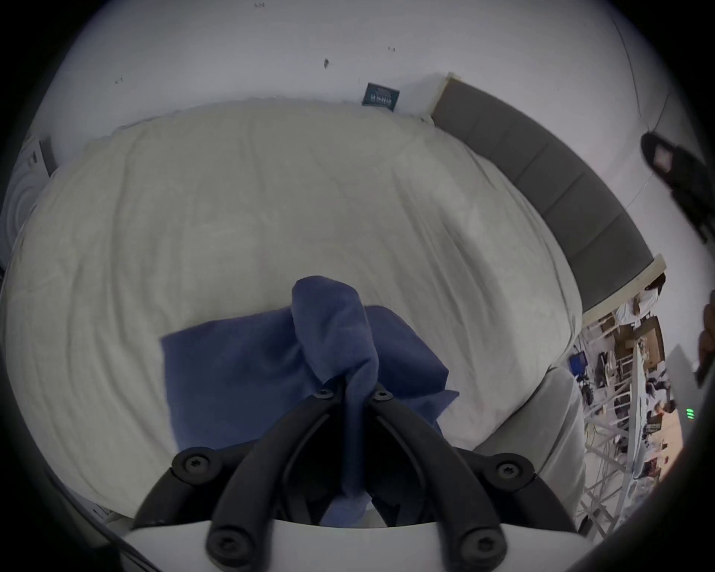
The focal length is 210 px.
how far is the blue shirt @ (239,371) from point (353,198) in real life Roughly 27.6 centimetres in a straight line.
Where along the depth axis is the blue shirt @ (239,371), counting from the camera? I'd estimate 15.3 centimetres.
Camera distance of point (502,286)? Somewhere near 31.7 centimetres.
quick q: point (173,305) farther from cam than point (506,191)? No.
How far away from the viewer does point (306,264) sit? 23.2 centimetres.
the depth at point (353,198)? About 30.8 centimetres from the camera.
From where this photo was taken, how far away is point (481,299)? 28.7 centimetres, roughly.
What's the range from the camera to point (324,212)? Roughly 27.7 centimetres from the viewpoint.
